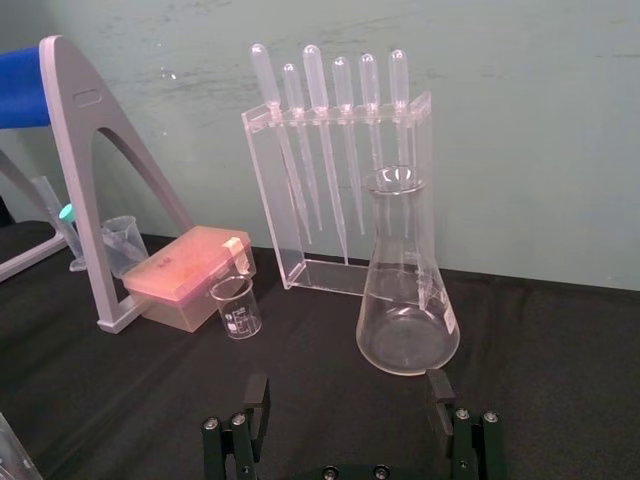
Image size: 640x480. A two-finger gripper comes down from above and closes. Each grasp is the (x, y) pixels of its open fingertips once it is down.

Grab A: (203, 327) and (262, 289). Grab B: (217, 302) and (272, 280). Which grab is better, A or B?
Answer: A

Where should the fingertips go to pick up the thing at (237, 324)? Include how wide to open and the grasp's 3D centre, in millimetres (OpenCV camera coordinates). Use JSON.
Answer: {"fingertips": [[209, 323], [269, 300]], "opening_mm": 60, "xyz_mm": [-81, 63, 381]}

